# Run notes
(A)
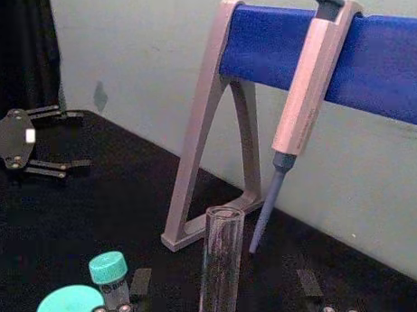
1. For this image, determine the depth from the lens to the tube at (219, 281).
roughly 0.141 m
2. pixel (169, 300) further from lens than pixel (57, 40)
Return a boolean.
false
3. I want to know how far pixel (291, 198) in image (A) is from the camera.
roughly 0.489 m
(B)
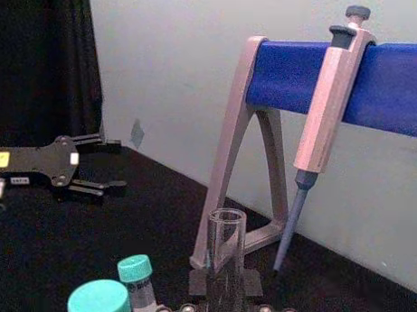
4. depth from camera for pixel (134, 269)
roughly 0.231 m
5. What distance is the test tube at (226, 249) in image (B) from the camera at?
roughly 0.141 m
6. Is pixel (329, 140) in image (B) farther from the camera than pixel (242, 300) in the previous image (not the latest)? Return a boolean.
false
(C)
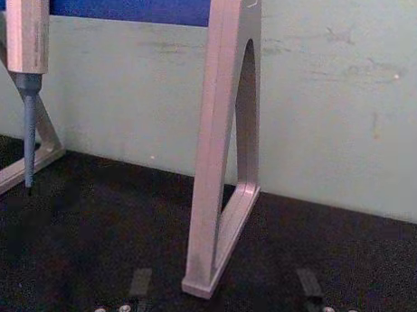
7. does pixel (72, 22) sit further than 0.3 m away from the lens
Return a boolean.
true
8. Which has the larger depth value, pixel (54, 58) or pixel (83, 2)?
pixel (54, 58)
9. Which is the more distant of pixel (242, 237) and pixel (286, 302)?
pixel (242, 237)
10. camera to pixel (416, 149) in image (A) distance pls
roughly 0.360 m
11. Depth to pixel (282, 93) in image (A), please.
roughly 0.461 m
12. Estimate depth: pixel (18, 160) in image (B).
roughly 0.380 m
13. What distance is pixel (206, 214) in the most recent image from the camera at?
roughly 0.268 m
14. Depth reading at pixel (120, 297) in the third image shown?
roughly 0.287 m
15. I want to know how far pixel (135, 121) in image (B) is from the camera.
roughly 0.893 m
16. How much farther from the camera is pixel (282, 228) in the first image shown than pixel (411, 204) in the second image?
0.072 m
